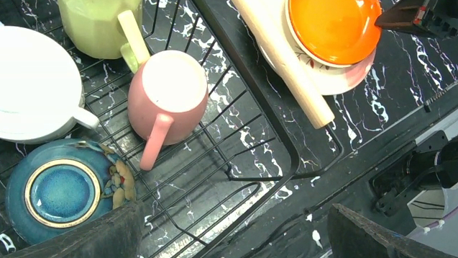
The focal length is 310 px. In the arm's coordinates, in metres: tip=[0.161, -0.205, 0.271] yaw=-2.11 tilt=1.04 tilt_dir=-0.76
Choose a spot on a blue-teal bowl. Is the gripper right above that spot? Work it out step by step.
Blue-teal bowl: pixel (62, 191)
Where the gripper would land: (163, 210)
Error right in the picture ≈ -0.099 m
Error up in the picture ≈ 0.015 m
Picture right, in the arm's axes = (cos(yaw), sin(yaw)) = (cos(-2.11), sin(-2.11)) = (-0.513, -0.858)
Picture up, in the arm's axes = (-sin(yaw), cos(yaw)) = (0.858, -0.513)
Move = error right · picture right + error up · picture up = -0.099 · (-0.513, -0.858) + 0.015 · (0.858, -0.513) = (0.064, 0.077) m
New position = tip + move = (0.161, -0.205) + (0.064, 0.077) = (0.225, -0.128) m
Length of the move = √(0.064² + 0.077²) = 0.100 m
Lined up (within 0.02 m)? 0.100 ≥ 0.02, so no
